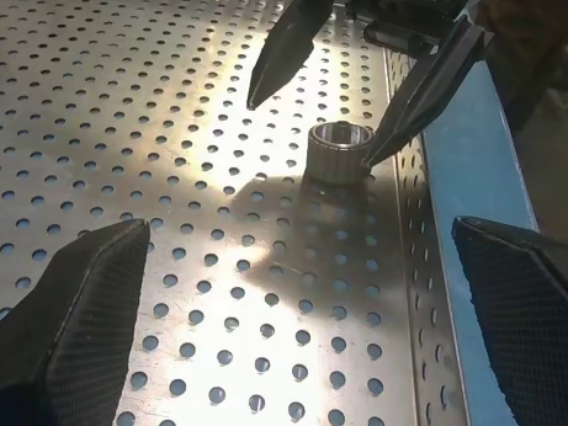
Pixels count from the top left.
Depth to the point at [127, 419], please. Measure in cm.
Looks like 16.9 cm.
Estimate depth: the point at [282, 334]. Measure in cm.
19.9 cm from the camera.
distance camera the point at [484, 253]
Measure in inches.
Maybe 3.7 in.
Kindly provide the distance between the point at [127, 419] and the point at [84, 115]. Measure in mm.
I'd say 176 mm.
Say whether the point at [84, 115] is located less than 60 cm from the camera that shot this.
yes
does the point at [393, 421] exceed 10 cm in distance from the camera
yes
